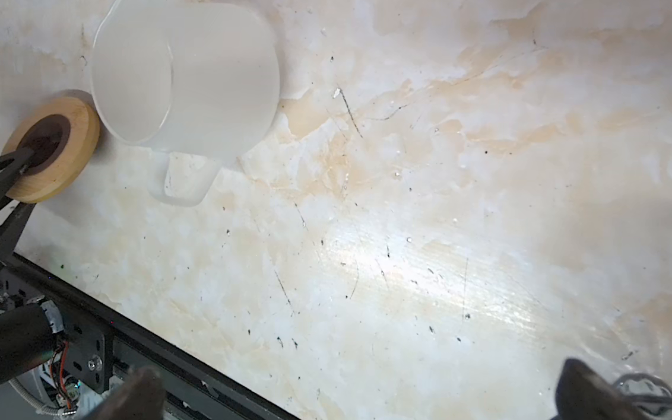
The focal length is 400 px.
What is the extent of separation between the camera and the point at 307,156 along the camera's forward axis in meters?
0.28

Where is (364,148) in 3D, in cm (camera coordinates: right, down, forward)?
(1.9, -3.9, 25.9)

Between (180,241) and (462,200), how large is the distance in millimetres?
250

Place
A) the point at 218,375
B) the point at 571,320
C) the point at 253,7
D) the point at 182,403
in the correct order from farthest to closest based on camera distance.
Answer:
the point at 182,403, the point at 218,375, the point at 253,7, the point at 571,320

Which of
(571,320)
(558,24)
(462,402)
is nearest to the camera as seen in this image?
(558,24)

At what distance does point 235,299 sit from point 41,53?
0.33 meters

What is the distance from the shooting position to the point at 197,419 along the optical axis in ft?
1.30

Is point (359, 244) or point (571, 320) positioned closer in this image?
point (571, 320)

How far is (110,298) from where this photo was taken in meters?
0.43

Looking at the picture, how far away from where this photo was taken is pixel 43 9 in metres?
0.41

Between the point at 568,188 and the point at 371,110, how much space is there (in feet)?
0.40

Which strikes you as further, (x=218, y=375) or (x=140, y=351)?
(x=140, y=351)

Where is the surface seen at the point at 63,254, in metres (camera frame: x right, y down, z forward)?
(-0.297, 0.042, 0.466)

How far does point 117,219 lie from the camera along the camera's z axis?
15.98 inches

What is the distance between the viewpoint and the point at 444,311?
25.4 cm

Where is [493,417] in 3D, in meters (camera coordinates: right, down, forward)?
(0.095, 0.115, 0.252)

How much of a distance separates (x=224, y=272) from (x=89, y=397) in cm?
25.4

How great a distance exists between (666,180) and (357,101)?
170 millimetres

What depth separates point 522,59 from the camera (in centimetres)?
20.1

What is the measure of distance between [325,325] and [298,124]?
5.41 inches

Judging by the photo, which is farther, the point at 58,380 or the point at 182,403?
the point at 58,380

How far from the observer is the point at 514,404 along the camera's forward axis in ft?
0.80

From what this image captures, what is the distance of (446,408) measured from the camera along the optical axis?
0.27 m
